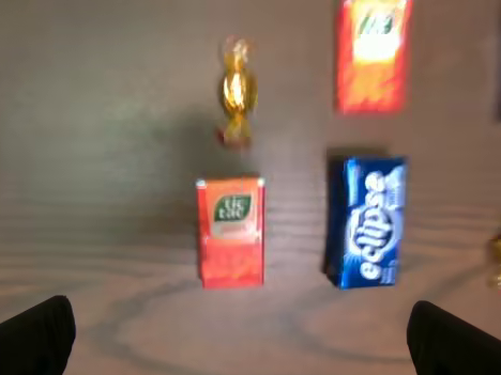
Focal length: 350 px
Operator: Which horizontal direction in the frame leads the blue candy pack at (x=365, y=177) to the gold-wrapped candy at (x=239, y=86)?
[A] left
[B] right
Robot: A
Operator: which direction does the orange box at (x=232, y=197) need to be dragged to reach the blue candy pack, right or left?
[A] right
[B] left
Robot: A
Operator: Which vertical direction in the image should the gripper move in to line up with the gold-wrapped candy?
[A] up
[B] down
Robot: A
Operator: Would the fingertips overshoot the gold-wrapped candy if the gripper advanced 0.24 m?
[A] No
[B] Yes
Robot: B
